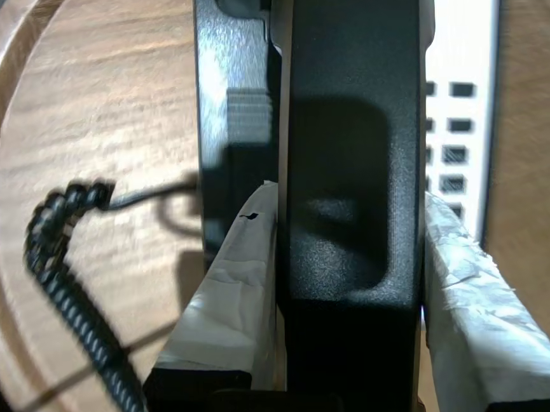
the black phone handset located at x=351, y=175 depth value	9.0 centimeters
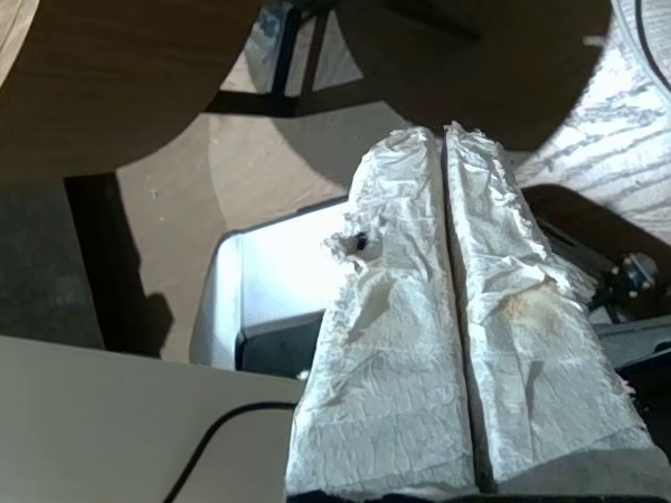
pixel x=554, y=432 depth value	7.4 centimeters
